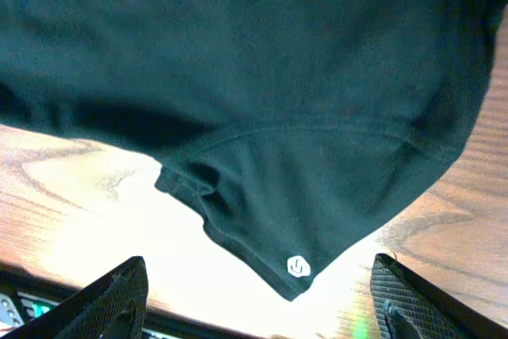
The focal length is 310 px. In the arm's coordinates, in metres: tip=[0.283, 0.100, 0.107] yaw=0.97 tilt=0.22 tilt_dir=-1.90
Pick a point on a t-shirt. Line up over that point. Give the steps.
T-shirt: pixel (298, 104)
Going straight down, the gripper lands at: (296, 138)
Offset right in the image ≈ 0.001 m
Offset up in the image ≈ 0.022 m
Image right, in the arm's axes = (cos(yaw), sin(yaw)) = (cos(0.97), sin(0.97)) = (0.565, 0.825)
Image up, in the arm's axes = (-sin(yaw), cos(yaw)) = (-0.825, 0.565)
Move = offset right × image right + offset up × image up = 0.001 × (0.565, 0.825) + 0.022 × (-0.825, 0.565) = (-0.018, 0.013) m
Target = tip + move = (0.283, 0.100) + (-0.018, 0.013) = (0.265, 0.113) m
Distance to move = √((-0.018)² + 0.013²) = 0.022 m
Lined up before moving (within 0.02 m)? 0.022 ≥ 0.02, so no
